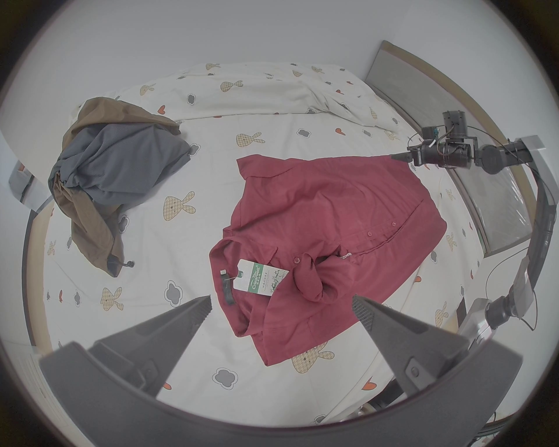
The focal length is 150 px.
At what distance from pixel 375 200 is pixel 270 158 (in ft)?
0.962

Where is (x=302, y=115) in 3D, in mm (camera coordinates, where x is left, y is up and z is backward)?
(-88, 403, -482)

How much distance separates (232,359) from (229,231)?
0.235 meters

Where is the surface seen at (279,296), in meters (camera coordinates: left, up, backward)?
(0.000, -0.119, -0.234)

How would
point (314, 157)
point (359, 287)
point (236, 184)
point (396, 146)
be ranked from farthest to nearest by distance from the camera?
point (396, 146), point (314, 157), point (236, 184), point (359, 287)

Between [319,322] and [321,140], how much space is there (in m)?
0.483

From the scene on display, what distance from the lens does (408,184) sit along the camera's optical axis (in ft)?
1.331

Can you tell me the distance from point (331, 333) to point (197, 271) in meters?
0.269

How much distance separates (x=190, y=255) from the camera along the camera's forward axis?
0.263 m

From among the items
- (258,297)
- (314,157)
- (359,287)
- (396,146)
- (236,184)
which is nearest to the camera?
(258,297)

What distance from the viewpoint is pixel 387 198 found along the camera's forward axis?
368 mm

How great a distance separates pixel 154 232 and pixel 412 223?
64.9 cm

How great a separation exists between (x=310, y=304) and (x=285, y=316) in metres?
0.047

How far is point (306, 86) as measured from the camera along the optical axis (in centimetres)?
42.6

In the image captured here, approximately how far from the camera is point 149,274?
0.235 m

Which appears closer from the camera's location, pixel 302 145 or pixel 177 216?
pixel 177 216

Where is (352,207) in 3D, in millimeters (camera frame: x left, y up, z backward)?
(-175, 39, -341)

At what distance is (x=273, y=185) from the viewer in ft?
0.889

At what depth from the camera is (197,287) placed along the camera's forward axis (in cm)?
24.2

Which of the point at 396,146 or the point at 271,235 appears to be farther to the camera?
the point at 396,146

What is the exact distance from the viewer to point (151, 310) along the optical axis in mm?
210

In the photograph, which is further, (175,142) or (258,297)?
(175,142)

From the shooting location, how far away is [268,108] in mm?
454
